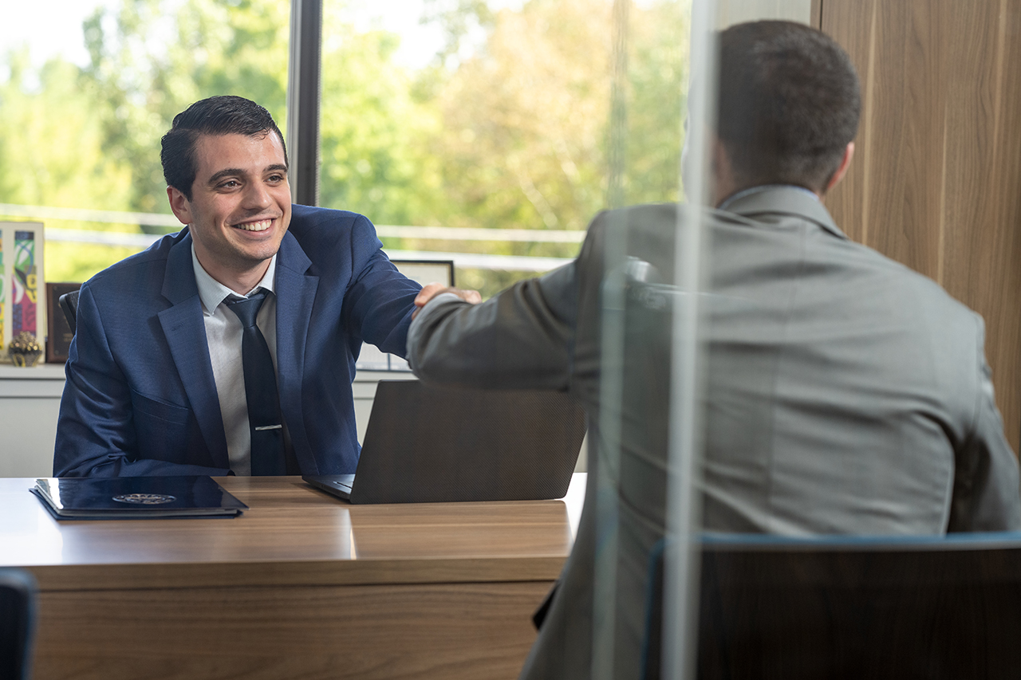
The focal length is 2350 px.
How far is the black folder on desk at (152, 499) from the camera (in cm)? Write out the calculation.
Opposite edges: (40, 498), (234, 496)
True size ≈ 25.5 cm
Size in the image = √((234 - 40)² + (498 - 496)²) = 194 px
Distance = focal length · true size / size in the image = 2350 · 25.5 / 194 = 308.9 cm
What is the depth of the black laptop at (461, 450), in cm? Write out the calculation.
Opposite edges: (301, 477), (571, 477)
True size ≈ 35.9 cm
Size in the image = 571 - 301 = 270 px
Distance = focal length · true size / size in the image = 2350 · 35.9 / 270 = 312.5 cm
